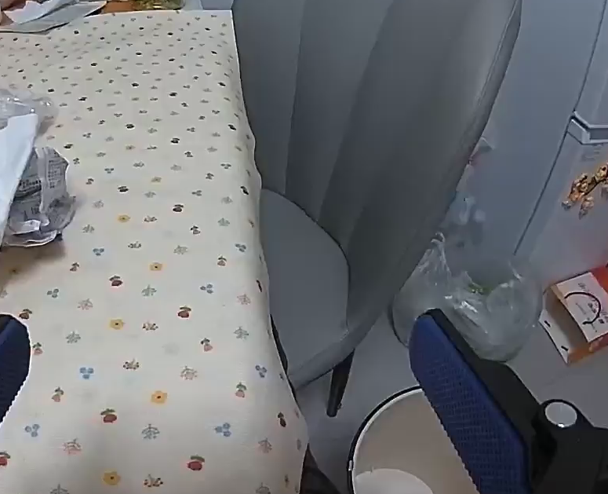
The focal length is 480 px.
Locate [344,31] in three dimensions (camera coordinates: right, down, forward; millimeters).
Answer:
(68, -308, 649)

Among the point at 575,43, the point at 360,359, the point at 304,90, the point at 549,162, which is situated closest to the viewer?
the point at 304,90

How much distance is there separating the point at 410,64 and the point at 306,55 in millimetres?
191

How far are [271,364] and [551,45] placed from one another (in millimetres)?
977

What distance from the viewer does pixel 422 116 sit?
0.542m

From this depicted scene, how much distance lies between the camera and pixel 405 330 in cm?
113.3

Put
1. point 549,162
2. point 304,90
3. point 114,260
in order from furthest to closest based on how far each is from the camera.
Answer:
point 549,162 > point 304,90 > point 114,260

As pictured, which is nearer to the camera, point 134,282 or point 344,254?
point 134,282

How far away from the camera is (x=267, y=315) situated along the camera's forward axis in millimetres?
281

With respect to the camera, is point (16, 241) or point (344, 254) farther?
point (344, 254)

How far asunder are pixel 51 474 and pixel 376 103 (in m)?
0.583

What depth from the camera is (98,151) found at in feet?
1.163

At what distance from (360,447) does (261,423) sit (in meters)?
0.362

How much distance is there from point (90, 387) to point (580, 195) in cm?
109.6

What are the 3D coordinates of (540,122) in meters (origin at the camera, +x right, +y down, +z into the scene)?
(0.552, -0.258, 0.987)

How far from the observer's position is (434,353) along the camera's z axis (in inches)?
4.18

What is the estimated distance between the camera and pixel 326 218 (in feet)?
2.526

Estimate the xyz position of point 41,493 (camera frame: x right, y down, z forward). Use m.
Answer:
(-0.107, 0.114, 0.169)

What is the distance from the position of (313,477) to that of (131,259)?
206 mm

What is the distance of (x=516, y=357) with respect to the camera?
1152 millimetres

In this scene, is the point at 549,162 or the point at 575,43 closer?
the point at 575,43

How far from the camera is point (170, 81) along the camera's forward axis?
1.504ft

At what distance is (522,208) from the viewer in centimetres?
109.6
